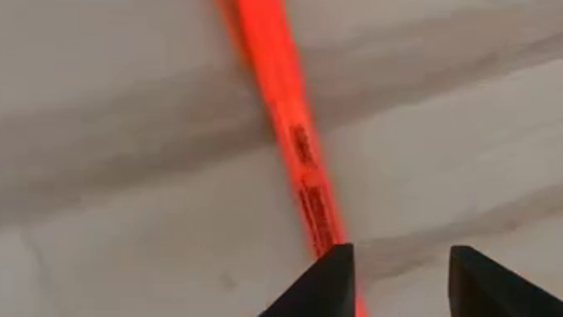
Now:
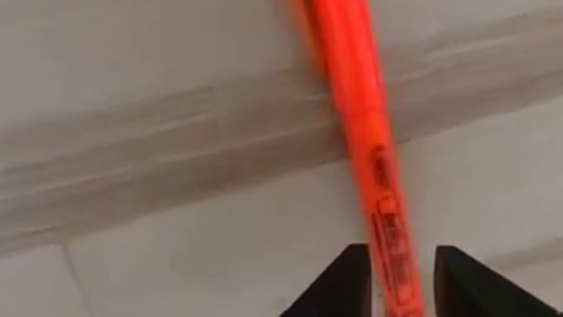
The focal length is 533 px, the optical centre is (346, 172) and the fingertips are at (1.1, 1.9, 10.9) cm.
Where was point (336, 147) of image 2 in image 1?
[264, 135]
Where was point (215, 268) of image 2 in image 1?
[163, 248]
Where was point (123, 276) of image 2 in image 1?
[80, 257]
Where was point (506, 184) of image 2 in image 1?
[422, 166]
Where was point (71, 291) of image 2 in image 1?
[34, 271]
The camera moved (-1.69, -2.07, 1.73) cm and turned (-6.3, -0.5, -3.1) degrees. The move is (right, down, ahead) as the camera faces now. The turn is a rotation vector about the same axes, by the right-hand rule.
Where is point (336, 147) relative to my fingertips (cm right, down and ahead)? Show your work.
Same point in image 1: (264, 135)
Lens distortion: small
With the camera's turn undone = (264, 135) rotated by (6.3, 0.5, 3.1) degrees = (271, 71)
Disparity in y = 71 - 147 = -76 px
Pixels from centre = 71 - 172 = -101 px
Depth = (focal length · move down - pixels from centre · move ahead) / disparity = (533 · (-2.07) - (-101) · 1.73) / (-76) = (-1103.31 - (-174.73)) / (-76) = -928.58 / (-76) = 12.2 cm
Right of the camera = (x - centre x) · depth / focal length = (336 - 346) · 12.2 / 533 = -0.2 cm
Down from the camera = (y - centre y) · depth / focal length = (147 - 172) · 12.2 / 533 = -0.6 cm
Offset = (right, down, depth) - fingertips = (-0.2, -0.6, 12.2) - (1.1, 1.9, 10.9) = (-1.3, -2.5, 1.3) cm
Between the fingers? no
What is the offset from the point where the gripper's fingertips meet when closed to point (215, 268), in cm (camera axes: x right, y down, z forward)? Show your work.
Same point in image 1: (163, 248)
Lens distortion: small
With the camera's turn undone = (163, 248) rotated by (6.3, 0.5, 3.1) degrees = (167, 179)
Disparity in y = 179 - 268 = -89 px
Pixels from centre = 179 - 172 = 7 px
Depth = (focal length · move down - pixels from centre · move ahead) / disparity = (533 · (-2.07) - 7 · 1.73) / (-89) = (-1103.31 - 12.11) / (-89) = -1115.42 / (-89) = 12.5 cm
Right of the camera = (x - centre x) · depth / focal length = (215 - 346) · 12.5 / 533 = -3.1 cm
Down from the camera = (y - centre y) · depth / focal length = (268 - 172) · 12.5 / 533 = 2.3 cm
Offset = (right, down, depth) - fingertips = (-3.1, 2.3, 12.5) - (1.1, 1.9, 10.9) = (-4.2, 0.4, 1.6) cm
Between the fingers? maybe
